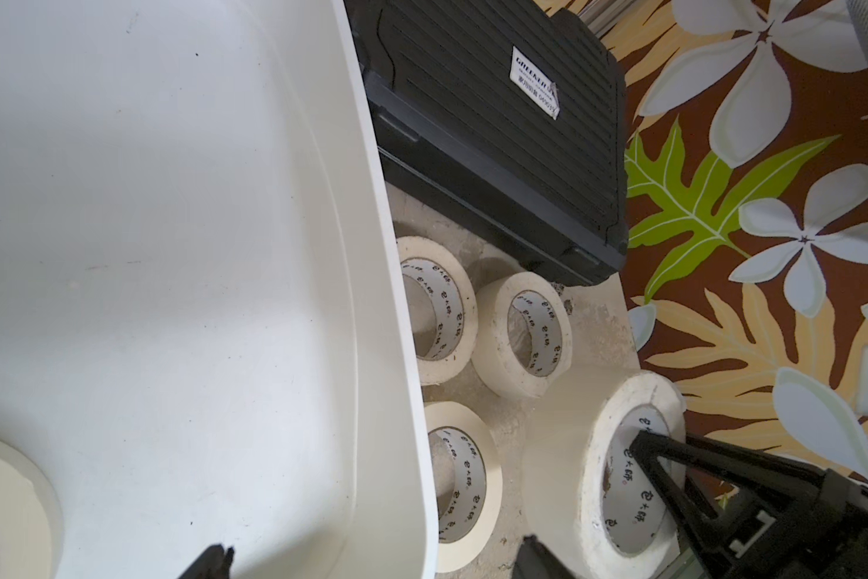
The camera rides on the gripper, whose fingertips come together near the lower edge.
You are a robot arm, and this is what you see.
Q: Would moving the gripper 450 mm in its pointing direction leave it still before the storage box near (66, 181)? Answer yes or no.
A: No.
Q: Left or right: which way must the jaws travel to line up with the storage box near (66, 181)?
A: Left.
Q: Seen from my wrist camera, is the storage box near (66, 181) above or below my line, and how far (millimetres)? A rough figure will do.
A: Up by 63 mm.
